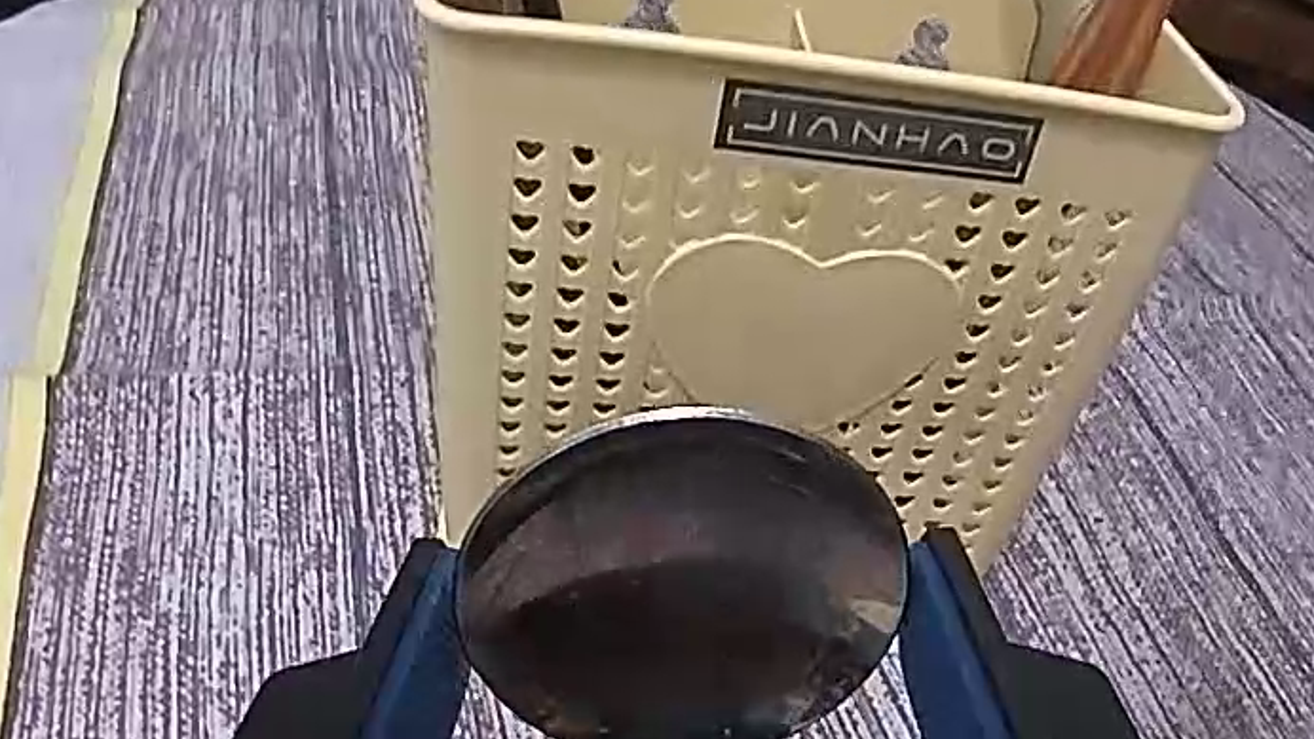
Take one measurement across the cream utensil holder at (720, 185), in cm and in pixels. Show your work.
Actual size: about 12.8 cm
Edge pixels: (432, 206), (1166, 243)
Apparent size = sqrt((1166 - 432)^2 + (243 - 206)^2) = 735 px
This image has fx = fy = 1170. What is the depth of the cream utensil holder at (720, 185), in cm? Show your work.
Depth = focal length * actual size / apparent size = 1170 * 12.8 / 735 = 20.4 cm
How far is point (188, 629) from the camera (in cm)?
24.0
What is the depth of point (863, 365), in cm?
21.0
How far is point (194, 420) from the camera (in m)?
0.291
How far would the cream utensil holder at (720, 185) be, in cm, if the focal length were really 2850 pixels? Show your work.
Depth = focal length * actual size / apparent size = 2850 * 12.8 / 735 = 49.6 cm
